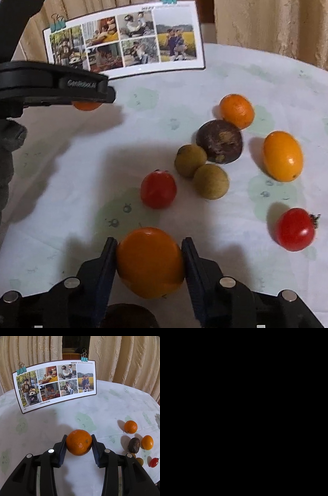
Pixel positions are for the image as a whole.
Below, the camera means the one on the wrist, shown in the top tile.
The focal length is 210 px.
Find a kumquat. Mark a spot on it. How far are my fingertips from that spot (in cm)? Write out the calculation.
Where the fingertips would meet: at (149, 249), depth ≈ 12.9 cm
Kumquat: at (150, 262), depth ≈ 9.9 cm
Ahead = object depth - fingertip depth = 9.9 - 12.9 = -3.0 cm
Right of the fingertips ≈ 0.0 cm
Down from the fingertips ≈ -0.1 cm
Straight-line distance = sqrt(ahead^2 + right^2 + down^2) = sqrt((-3.0)^2 + 0.0^2 + (-0.1)^2) = 3.0 cm
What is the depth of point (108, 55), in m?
0.319
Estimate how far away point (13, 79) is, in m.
0.075
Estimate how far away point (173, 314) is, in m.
0.109
